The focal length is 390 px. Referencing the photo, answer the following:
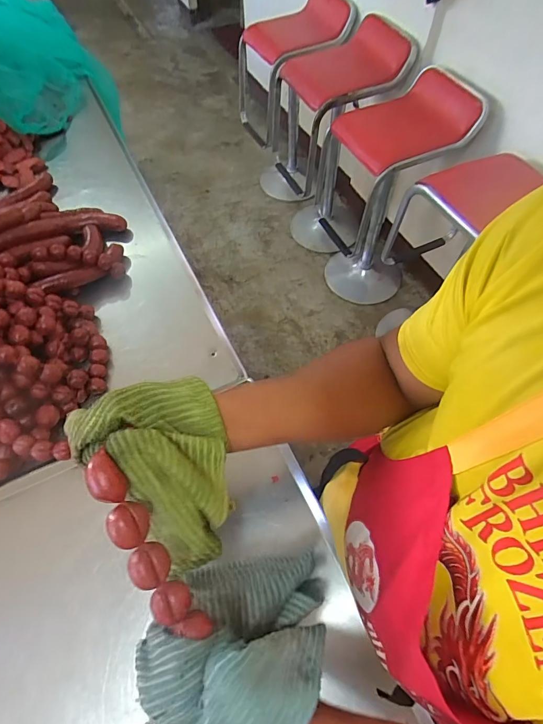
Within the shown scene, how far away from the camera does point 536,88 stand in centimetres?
121.9

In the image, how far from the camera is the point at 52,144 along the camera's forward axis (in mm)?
1167

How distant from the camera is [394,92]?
1532mm

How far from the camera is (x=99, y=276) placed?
881 millimetres

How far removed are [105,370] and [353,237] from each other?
1.634m

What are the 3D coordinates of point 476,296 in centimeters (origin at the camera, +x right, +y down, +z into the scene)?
(16.3, -5.2, 31.2)

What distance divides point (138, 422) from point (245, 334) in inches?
57.01

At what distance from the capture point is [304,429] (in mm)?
448

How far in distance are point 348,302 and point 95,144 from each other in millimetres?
1195

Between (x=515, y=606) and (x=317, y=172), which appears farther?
(x=317, y=172)

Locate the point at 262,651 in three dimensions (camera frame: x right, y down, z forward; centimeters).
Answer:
(-0.8, 25.4, 34.5)

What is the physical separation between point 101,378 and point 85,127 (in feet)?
3.060

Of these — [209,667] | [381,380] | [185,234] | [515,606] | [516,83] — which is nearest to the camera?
[515,606]

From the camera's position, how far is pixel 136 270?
941mm

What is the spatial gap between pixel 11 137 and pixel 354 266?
1.446 meters

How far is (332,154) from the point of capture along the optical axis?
1828 millimetres

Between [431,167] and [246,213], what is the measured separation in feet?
3.410

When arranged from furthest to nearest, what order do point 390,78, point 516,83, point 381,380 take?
point 390,78 → point 516,83 → point 381,380

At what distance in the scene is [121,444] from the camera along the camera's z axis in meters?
0.338

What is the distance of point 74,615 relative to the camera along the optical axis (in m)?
0.597

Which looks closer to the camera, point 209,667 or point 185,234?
point 209,667

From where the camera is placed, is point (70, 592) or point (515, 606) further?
point (70, 592)

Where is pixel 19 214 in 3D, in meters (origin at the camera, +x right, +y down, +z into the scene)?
(-0.539, -0.314, 0.830)
